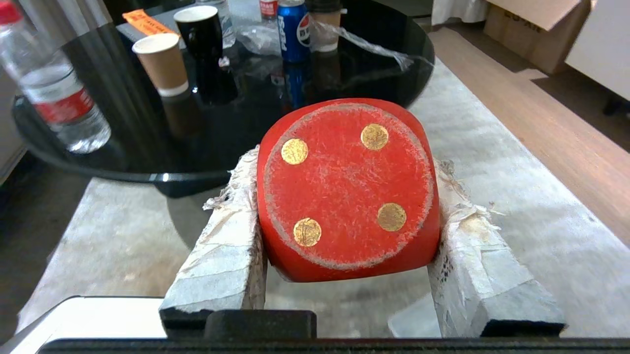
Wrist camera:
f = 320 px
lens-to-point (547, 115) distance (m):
1.23
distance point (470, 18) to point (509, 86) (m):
0.62
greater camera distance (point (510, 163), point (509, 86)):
point (509, 86)
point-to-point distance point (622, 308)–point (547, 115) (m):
0.79
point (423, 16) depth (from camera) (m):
1.98
